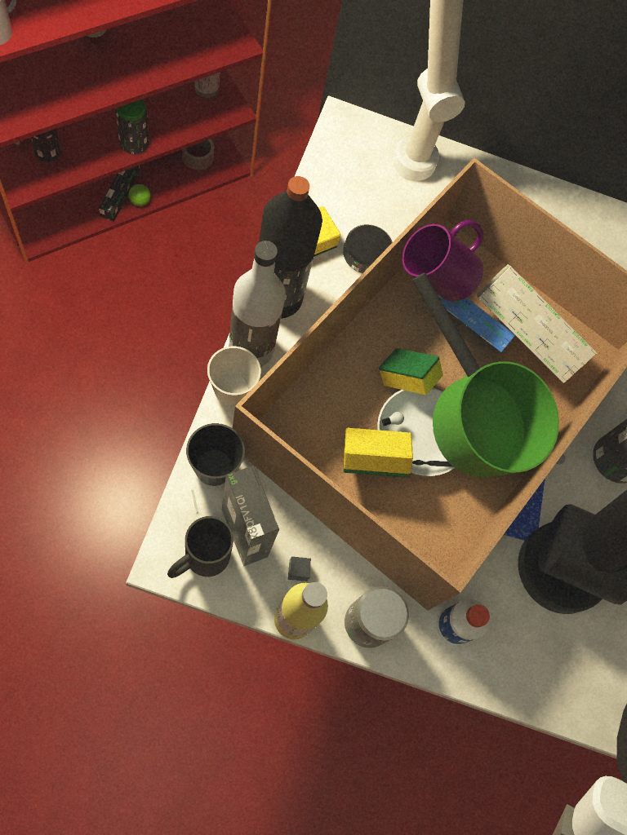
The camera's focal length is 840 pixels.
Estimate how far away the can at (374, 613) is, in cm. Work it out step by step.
True size ≈ 7.2 cm
Opposite edges: (364, 593), (388, 641)
Size in the image = √((388 − 364)² + (641 − 593)²) = 54 px
Distance from the camera = focal length × true size / size in the image = 840 × 7.2 / 54 = 112.0 cm
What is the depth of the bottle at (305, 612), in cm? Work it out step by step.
True size ≈ 5.7 cm
Opposite edges: (286, 594), (317, 624)
Size in the image = √((317 − 286)² + (624 − 594)²) = 43 px
Distance from the camera = focal length × true size / size in the image = 840 × 5.7 / 43 = 111.3 cm
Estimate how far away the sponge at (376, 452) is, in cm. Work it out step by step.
True size ≈ 10.1 cm
Opposite edges: (344, 450), (412, 455)
Size in the image = √((412 − 344)² + (455 − 450)²) = 68 px
Distance from the camera = focal length × true size / size in the image = 840 × 10.1 / 68 = 124.8 cm
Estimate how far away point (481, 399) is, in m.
1.354
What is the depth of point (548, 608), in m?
1.295
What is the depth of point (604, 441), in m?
1.372
